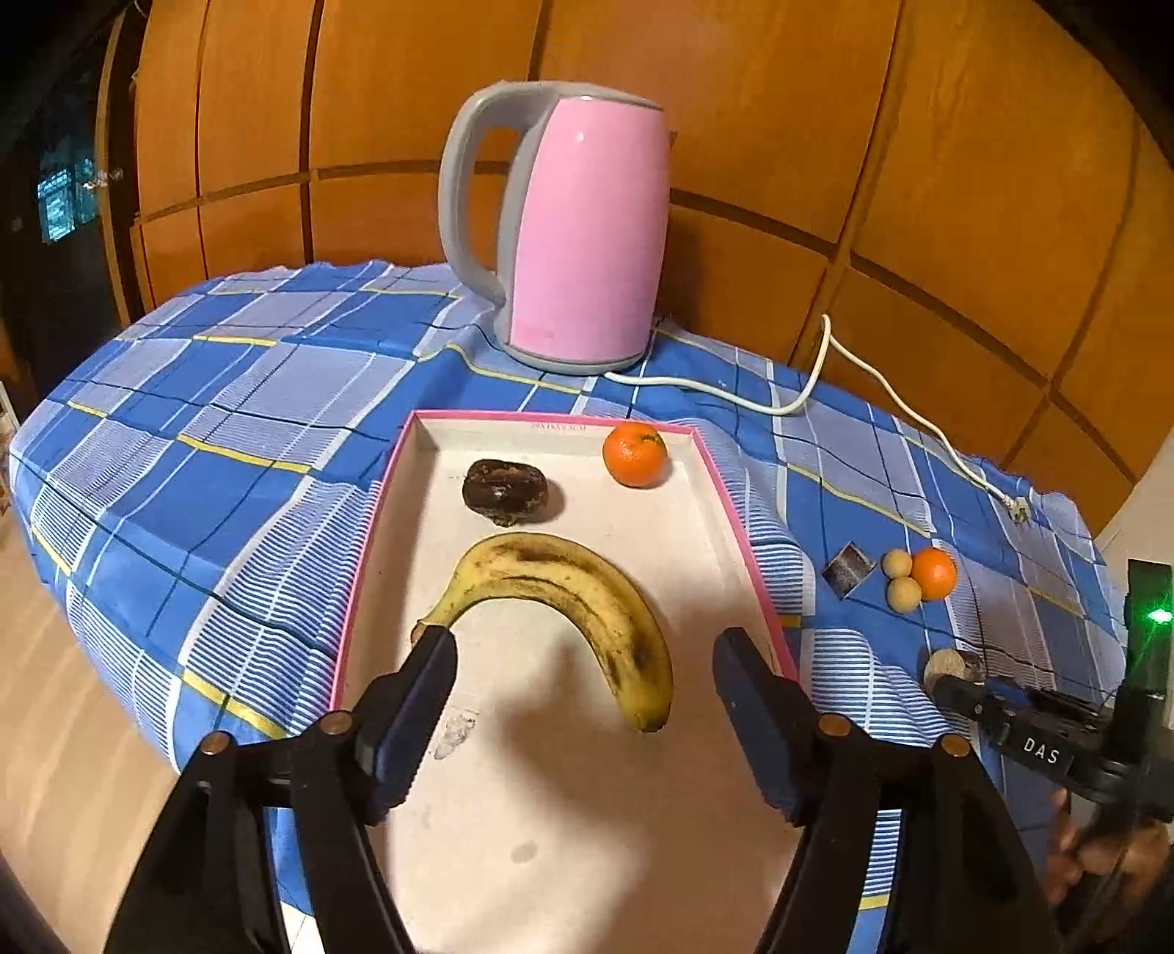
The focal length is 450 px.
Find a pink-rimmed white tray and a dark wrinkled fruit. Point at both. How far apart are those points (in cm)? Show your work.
Pink-rimmed white tray: pixel (742, 544), depth ≈ 22.8 cm
Dark wrinkled fruit: pixel (507, 490), depth ≈ 22.3 cm
Offset in the image plane ≈ 12.5 cm
Depth offset = 22.8 - 22.3 = 0.5 cm
Distance = √(offset in the image plane² + depth offset²) = √(12.5² + 0.5²) = 12.5 cm
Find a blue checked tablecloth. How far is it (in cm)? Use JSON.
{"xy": [221, 412], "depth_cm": 28.9}
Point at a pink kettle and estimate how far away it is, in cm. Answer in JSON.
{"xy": [580, 228], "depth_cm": 28.2}
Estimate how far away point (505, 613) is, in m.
0.209
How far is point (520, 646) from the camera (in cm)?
19.8
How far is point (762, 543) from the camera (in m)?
0.256
